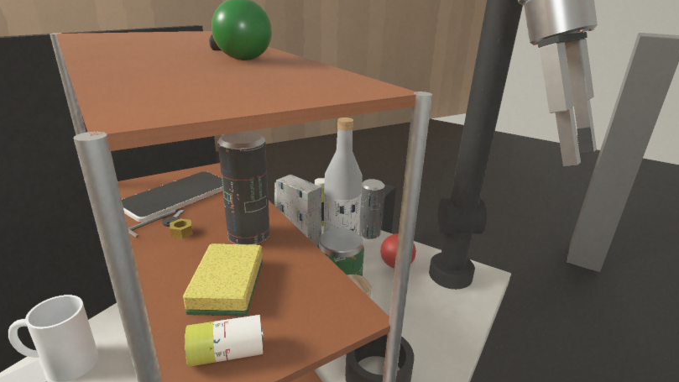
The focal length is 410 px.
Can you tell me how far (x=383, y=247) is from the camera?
2.790ft

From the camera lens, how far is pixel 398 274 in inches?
14.63

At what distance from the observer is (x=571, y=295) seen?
2189mm

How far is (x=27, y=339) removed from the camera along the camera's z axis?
915mm

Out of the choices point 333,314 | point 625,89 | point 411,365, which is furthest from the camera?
point 625,89

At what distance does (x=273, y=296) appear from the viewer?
1.422 feet

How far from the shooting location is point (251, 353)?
13.80 inches

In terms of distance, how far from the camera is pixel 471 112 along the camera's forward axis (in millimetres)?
676

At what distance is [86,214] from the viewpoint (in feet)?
3.139

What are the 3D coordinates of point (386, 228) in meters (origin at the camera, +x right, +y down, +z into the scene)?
(0.257, 0.206, 2.255)

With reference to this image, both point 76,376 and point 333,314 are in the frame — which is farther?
point 76,376

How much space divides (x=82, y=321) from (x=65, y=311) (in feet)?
0.170

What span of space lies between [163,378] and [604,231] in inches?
99.82

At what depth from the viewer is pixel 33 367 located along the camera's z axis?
56.8 centimetres

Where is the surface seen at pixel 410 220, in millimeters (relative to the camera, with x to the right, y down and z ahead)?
(59, 25, 346)

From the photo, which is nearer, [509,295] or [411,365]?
[411,365]

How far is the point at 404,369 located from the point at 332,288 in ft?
0.715

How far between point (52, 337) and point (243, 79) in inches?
19.15

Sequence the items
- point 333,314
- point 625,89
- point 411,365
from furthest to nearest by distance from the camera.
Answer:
1. point 625,89
2. point 411,365
3. point 333,314

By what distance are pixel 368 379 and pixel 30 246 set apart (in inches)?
29.98

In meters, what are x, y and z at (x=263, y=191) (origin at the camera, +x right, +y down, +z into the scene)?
(-0.091, 0.000, 0.494)

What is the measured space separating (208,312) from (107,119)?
238 millimetres
